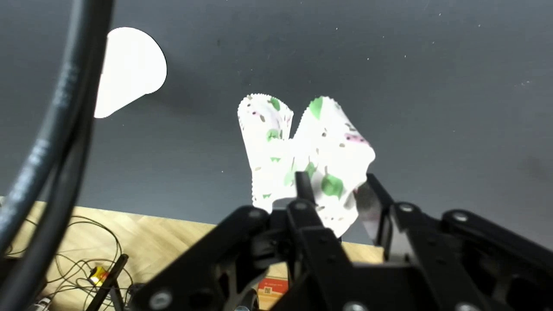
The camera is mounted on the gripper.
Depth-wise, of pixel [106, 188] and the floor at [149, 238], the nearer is pixel [106, 188].
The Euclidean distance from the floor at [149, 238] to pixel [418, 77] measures 175.2 cm.
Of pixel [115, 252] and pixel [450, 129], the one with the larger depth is pixel [115, 252].
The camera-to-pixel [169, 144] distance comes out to 50.7 cm.
